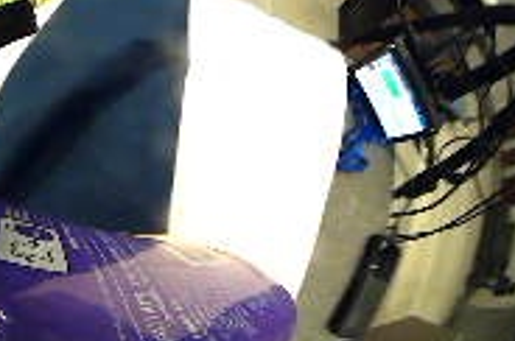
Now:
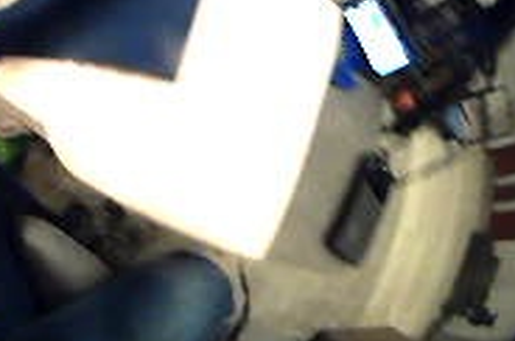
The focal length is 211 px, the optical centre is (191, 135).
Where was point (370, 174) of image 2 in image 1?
[376, 257]
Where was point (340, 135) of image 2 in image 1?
[347, 225]
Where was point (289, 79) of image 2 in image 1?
[292, 192]
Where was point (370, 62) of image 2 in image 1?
[384, 128]
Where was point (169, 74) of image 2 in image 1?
[157, 231]
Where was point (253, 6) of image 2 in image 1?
[244, 102]
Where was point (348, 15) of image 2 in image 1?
[359, 76]
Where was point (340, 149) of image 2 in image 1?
[347, 238]
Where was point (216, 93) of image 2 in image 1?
[212, 234]
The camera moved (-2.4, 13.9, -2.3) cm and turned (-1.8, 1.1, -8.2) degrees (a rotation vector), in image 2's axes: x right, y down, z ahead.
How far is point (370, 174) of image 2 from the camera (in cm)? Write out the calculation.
Match in image 1: (376, 257)
Lens distortion: too large to triangulate
Depth by eye ≈ 22.8 cm
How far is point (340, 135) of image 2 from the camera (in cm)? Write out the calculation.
Match in image 1: (347, 225)
Lens distortion: too large to triangulate
Depth by eye ≈ 25.0 cm
